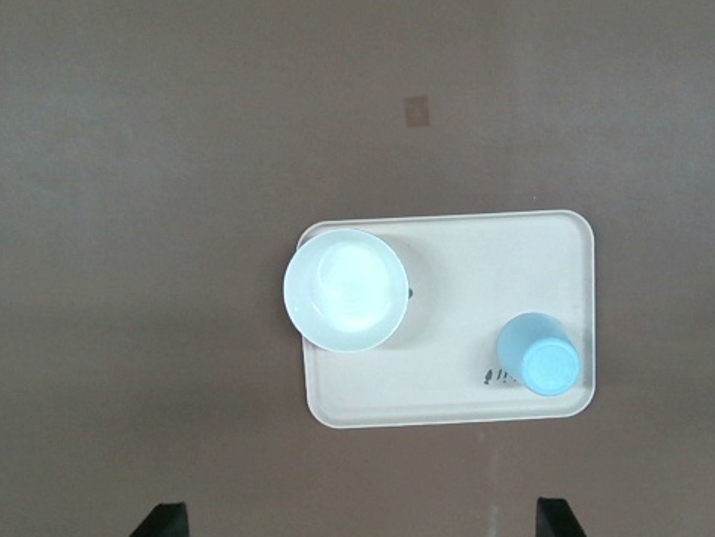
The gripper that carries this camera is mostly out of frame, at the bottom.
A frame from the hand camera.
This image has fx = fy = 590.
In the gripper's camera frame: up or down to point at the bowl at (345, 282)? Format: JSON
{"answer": "up"}
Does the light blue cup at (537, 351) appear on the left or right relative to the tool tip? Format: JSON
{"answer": "right"}
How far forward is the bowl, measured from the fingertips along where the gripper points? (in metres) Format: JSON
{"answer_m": 0.432}
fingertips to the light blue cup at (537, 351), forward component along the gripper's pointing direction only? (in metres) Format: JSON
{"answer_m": 0.357}
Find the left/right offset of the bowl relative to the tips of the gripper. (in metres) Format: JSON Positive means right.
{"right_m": -0.048}
